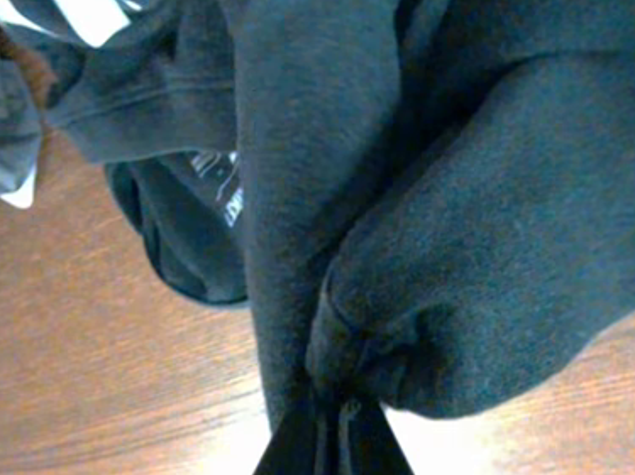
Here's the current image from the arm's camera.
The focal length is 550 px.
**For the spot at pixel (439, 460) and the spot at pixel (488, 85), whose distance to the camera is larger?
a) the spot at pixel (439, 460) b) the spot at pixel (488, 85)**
a

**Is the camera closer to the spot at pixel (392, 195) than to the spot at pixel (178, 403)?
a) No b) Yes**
b

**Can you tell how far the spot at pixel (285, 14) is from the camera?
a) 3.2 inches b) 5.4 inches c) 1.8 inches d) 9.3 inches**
b

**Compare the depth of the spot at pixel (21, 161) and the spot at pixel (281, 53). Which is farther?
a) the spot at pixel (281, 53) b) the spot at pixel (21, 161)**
b

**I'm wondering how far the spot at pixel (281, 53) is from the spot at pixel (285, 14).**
0.4 inches

